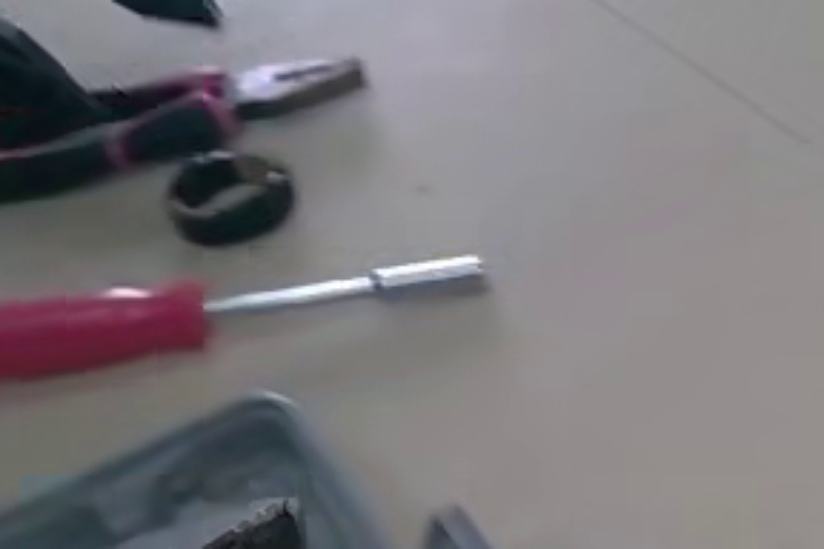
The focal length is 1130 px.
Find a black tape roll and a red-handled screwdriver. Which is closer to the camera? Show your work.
Black tape roll: at (230, 198), depth ~ 39.9 cm
Red-handled screwdriver: at (18, 341), depth ~ 34.2 cm
Compare the depths: 34.2 < 39.9
Answer: red-handled screwdriver
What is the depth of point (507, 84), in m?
0.431
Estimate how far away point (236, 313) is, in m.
0.358
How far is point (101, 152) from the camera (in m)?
0.413
